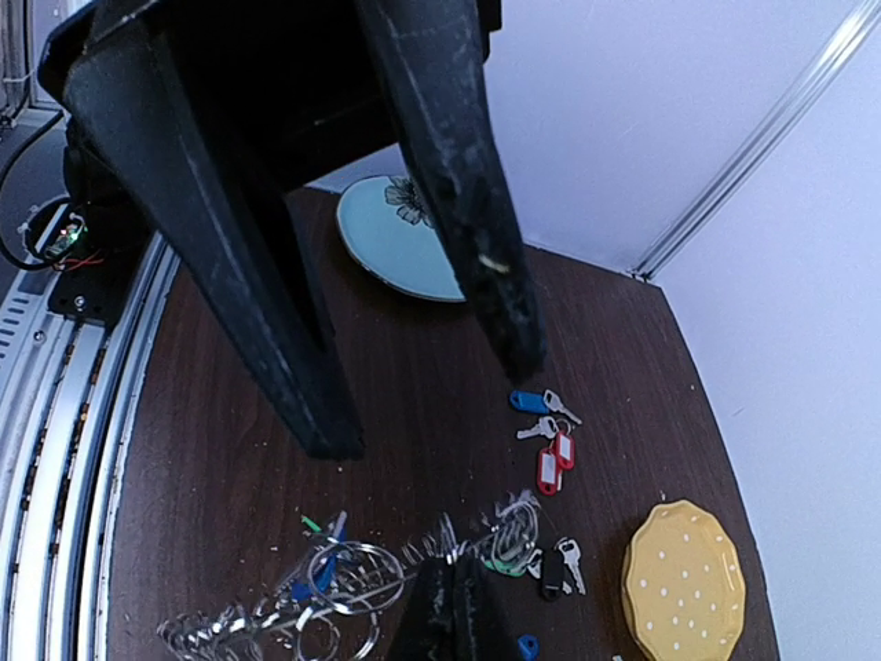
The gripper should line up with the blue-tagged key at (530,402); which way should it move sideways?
Right.
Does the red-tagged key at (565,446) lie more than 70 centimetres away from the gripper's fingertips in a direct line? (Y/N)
N.
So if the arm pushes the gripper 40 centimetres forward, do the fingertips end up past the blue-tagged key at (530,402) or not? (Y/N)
Y.
